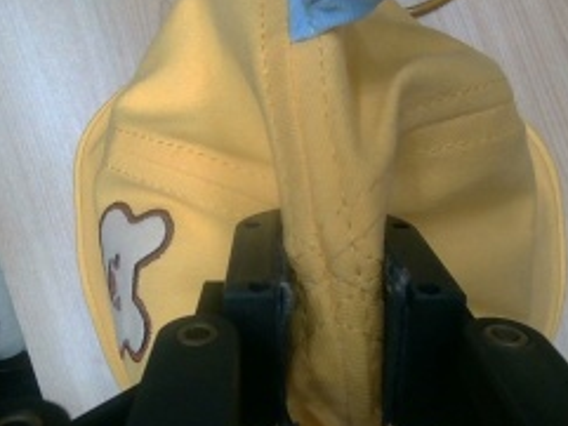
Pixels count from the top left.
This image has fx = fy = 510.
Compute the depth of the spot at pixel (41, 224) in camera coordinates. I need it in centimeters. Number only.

27.1

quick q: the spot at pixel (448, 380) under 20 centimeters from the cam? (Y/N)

Y

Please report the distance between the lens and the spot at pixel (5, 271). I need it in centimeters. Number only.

26.9

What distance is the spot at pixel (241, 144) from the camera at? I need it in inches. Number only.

4.8

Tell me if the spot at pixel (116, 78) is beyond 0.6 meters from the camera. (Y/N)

N

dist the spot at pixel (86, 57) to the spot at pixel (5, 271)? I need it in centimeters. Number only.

12.3

